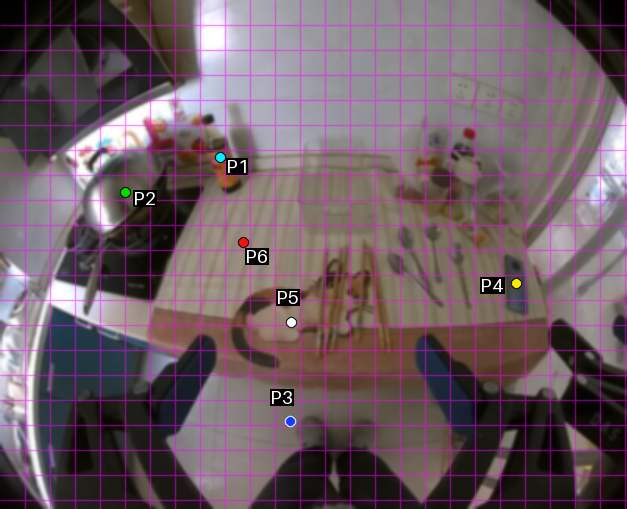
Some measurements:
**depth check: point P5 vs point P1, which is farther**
point P1

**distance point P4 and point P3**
about 106.6 centimetres

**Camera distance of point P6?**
about 54.4 centimetres

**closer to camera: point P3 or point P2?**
point P2

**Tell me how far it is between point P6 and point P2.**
about 32.7 centimetres

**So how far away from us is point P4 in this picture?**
about 43.9 centimetres

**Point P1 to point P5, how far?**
about 44.0 centimetres

